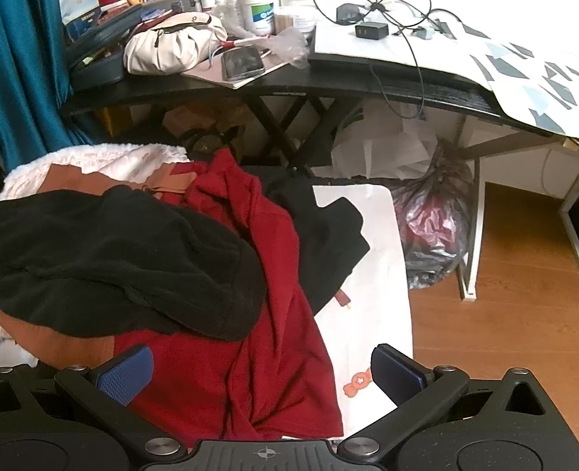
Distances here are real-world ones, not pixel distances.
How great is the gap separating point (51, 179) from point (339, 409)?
30.48 inches

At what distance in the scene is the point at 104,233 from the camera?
0.460 meters

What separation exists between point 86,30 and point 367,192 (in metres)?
0.813

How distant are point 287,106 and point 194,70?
1.889ft

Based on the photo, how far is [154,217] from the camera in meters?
0.449

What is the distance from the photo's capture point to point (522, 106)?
555mm

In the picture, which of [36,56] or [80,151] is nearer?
[36,56]

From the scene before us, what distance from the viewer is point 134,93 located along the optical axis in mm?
651

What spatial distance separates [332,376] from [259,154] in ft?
3.110

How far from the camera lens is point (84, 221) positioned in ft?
1.798

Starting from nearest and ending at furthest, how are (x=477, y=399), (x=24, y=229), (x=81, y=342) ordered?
(x=477, y=399) → (x=81, y=342) → (x=24, y=229)

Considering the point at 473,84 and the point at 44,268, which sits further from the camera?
the point at 473,84

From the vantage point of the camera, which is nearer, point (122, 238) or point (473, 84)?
point (122, 238)

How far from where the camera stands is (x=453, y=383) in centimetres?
7.8

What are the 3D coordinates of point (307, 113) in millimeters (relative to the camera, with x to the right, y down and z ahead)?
(70, -440, 1179)

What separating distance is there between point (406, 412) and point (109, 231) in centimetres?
48.9

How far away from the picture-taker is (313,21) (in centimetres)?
74.6

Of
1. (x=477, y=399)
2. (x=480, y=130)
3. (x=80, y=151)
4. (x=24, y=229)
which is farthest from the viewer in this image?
(x=480, y=130)

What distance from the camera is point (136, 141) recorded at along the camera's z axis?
955 mm

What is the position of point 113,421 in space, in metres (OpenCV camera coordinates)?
(-0.037, 0.039, 0.058)

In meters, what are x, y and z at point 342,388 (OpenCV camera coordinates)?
(0.080, 0.222, 0.464)

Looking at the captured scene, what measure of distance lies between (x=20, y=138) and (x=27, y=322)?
19.32 inches

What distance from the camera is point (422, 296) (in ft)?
3.578
